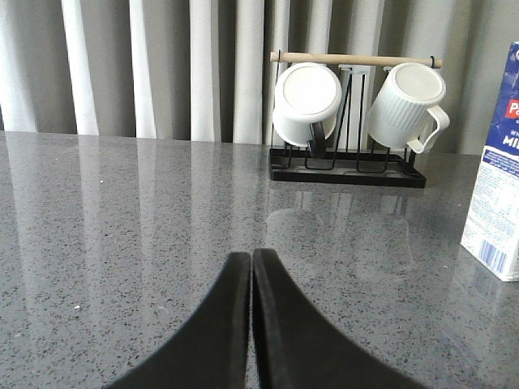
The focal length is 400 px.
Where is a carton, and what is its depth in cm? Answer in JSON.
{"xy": [491, 232], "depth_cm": 37.1}
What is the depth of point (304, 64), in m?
0.52
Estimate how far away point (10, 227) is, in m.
0.41
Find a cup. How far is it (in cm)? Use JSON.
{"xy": [411, 92], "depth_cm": 51.1}
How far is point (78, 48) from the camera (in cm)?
72.2
